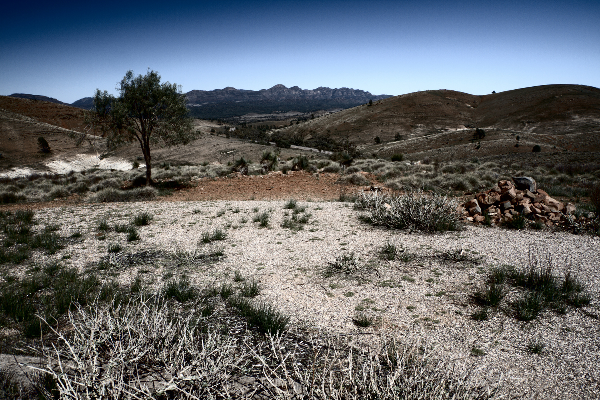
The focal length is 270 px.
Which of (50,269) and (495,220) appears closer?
(50,269)

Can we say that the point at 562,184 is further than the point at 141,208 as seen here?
Yes

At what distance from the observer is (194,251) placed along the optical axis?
6047 millimetres

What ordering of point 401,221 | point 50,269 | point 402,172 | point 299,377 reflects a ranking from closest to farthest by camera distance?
point 299,377
point 50,269
point 401,221
point 402,172

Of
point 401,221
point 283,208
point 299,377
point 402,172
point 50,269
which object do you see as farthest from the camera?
point 402,172

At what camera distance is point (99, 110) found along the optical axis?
49.8 ft

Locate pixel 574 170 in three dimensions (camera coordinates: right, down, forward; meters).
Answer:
(16.76, -1.80, 16.55)

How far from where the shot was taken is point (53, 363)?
241cm

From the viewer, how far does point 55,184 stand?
1816 centimetres

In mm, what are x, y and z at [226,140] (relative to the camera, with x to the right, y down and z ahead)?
(-10057, -8111, 37031)

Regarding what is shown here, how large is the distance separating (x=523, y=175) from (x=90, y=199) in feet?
76.0

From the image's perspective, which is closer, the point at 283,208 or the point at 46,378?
the point at 46,378

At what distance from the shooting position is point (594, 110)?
204 feet

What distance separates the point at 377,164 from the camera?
19.2m

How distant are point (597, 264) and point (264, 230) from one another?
704 cm

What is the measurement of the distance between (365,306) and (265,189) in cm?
1013

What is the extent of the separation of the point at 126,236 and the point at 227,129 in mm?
54575

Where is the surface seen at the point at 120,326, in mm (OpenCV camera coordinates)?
(-1725, 1218, 2605)

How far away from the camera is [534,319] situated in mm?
3621

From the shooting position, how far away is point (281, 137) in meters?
55.3

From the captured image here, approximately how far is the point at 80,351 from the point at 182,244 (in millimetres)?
4216

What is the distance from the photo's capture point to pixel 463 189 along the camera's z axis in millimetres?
12648

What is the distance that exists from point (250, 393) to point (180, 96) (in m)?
17.5
